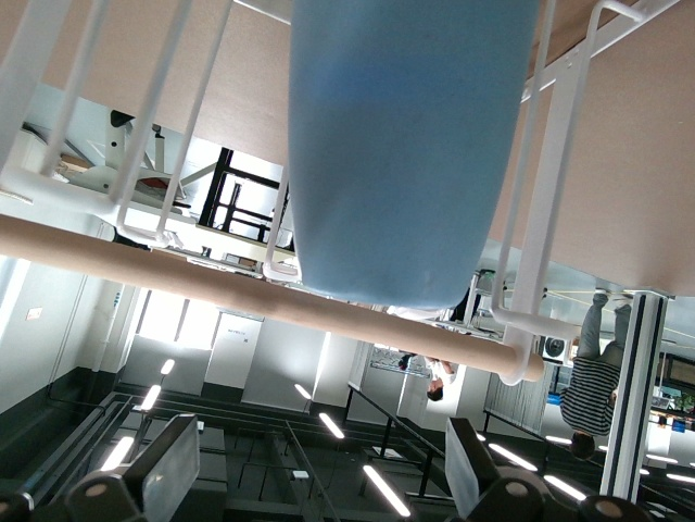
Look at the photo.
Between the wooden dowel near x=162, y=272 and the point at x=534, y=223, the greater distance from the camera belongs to the point at x=534, y=223.
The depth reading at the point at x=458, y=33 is 0.127 metres.
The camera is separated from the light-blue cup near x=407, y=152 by 0.131 metres.
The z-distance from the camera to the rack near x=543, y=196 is 0.214 metres.
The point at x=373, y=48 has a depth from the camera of 0.129 metres.
